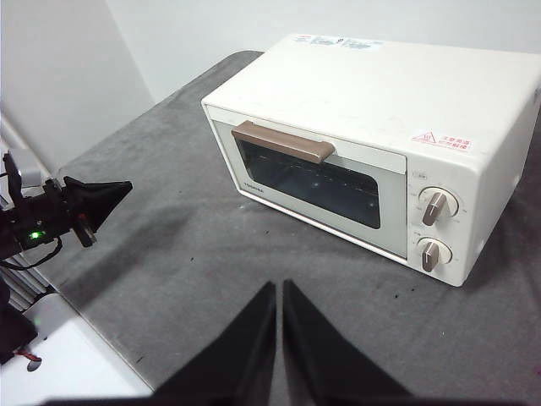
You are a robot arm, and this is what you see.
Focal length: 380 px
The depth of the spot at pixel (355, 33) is 863 mm.
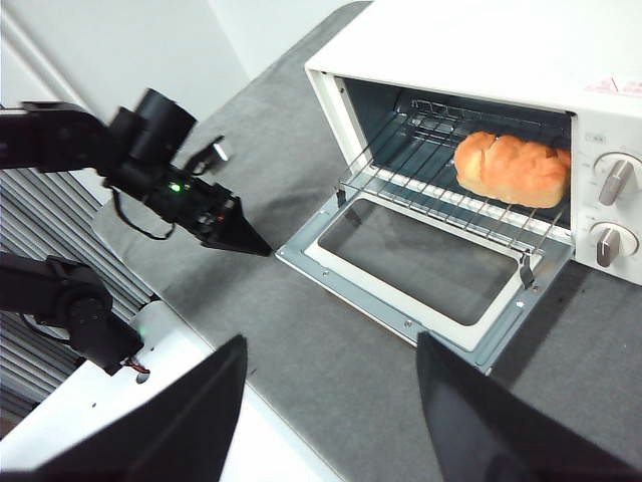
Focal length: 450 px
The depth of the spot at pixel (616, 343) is 400 mm.
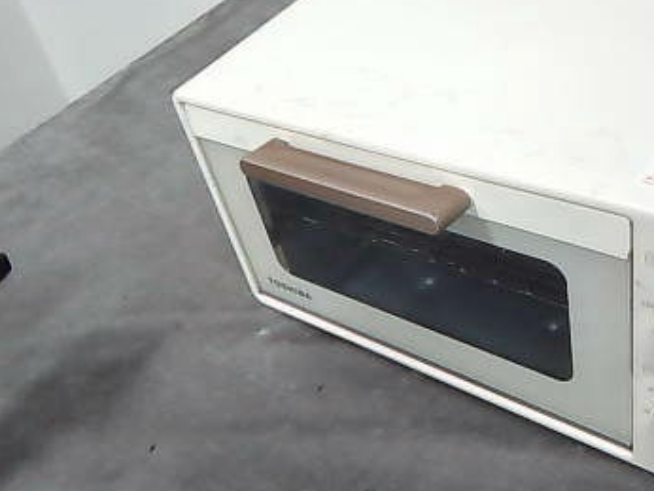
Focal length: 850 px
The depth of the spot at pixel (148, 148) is 899 mm.
